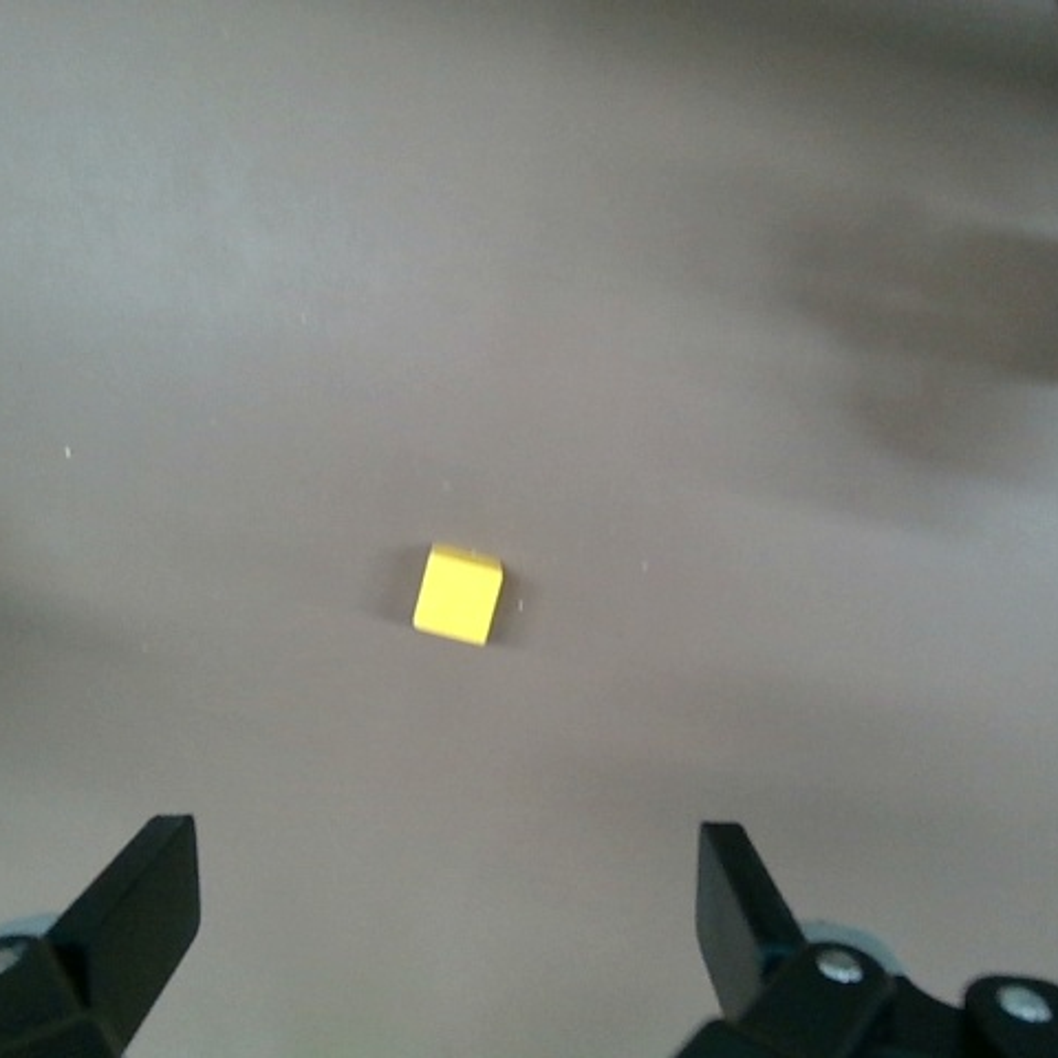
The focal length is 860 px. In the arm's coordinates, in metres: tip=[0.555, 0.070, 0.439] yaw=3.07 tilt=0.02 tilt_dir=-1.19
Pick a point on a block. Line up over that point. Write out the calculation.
Block: pixel (461, 591)
Where the gripper would land: (496, 559)
Offset right in the image ~ -0.023 m
Offset up in the image ~ -0.018 m
Image right, in the arm's axes = (cos(yaw), sin(yaw)) = (cos(3.07), sin(3.07)) = (-0.997, 0.072)
Image up, in the arm's axes = (-sin(yaw), cos(yaw)) = (-0.072, -0.997)
Move = offset right * image right + offset up * image up = -0.023 * (-0.997, 0.072) + (-0.018) * (-0.072, -0.997) = (0.024, 0.016) m
New position = tip + move = (0.555, 0.070) + (0.024, 0.016) = (0.579, 0.086) m
Length of the move = sqrt(0.024**2 + 0.016**2) = 0.029 m
Lined up before moving (within 0.02 m)? 0.029 >= 0.02, so no
